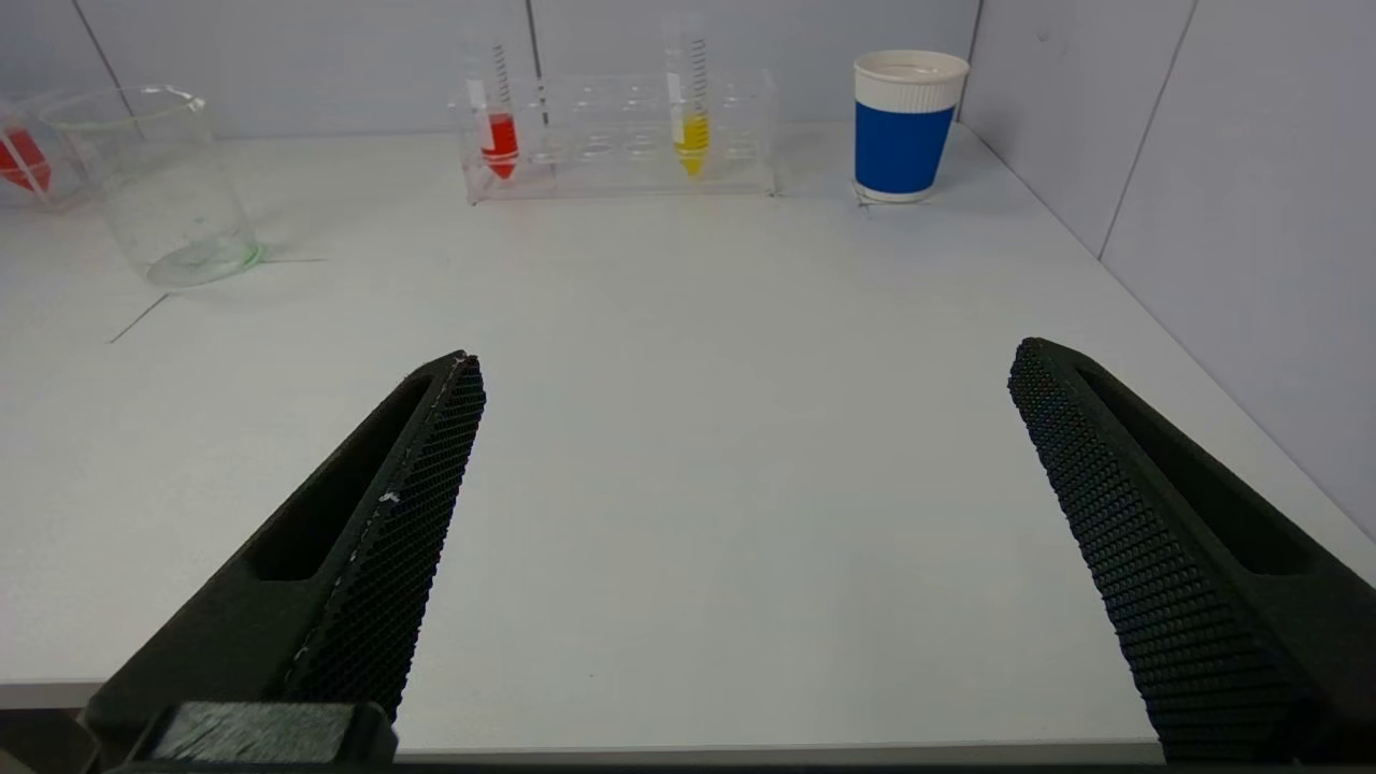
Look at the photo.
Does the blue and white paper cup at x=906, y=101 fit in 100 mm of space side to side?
Yes

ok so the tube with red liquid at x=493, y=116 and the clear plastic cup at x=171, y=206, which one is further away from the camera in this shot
My answer is the tube with red liquid.

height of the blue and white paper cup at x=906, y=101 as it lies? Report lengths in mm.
It stands 90 mm high.

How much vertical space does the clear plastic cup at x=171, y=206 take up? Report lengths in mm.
Its top is 102 mm up.

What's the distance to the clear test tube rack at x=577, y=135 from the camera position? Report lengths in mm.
The clear test tube rack at x=577, y=135 sits about 631 mm away.

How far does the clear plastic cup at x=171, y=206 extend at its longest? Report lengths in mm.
It's about 141 mm long.

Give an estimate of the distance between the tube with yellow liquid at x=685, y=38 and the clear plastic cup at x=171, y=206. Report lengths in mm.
They're about 349 mm apart.

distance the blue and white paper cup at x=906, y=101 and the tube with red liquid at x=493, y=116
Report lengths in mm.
Around 293 mm.

